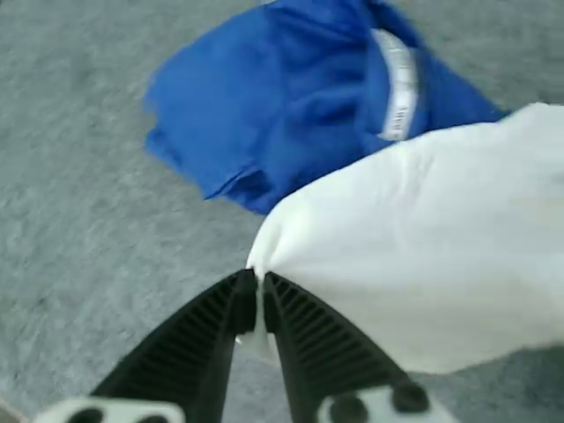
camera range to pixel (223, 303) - 11.2 centimetres
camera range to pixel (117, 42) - 29.3 centimetres
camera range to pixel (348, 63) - 24.7 centimetres
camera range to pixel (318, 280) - 15.0 centimetres
